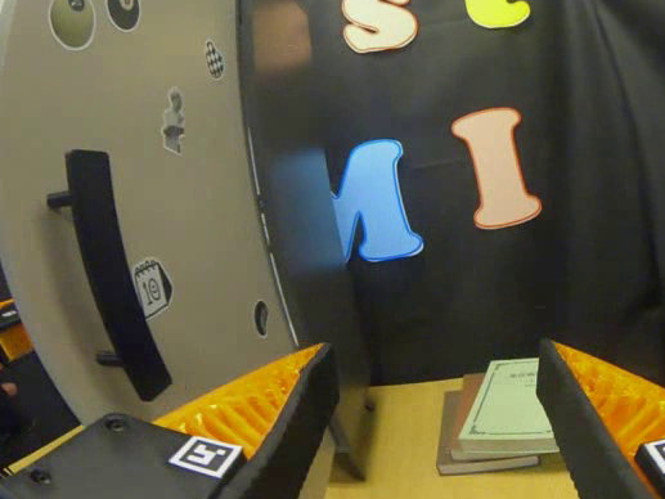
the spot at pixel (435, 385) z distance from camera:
0.875 metres
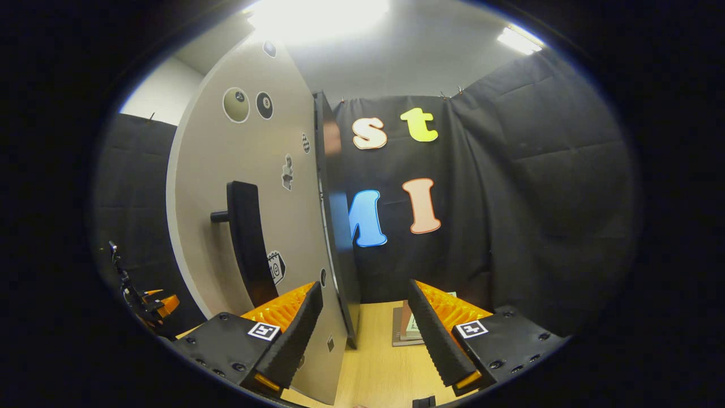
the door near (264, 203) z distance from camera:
0.170 metres
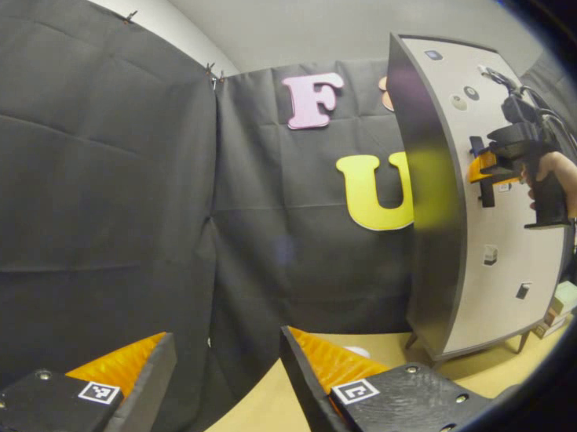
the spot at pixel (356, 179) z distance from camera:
1.016 metres
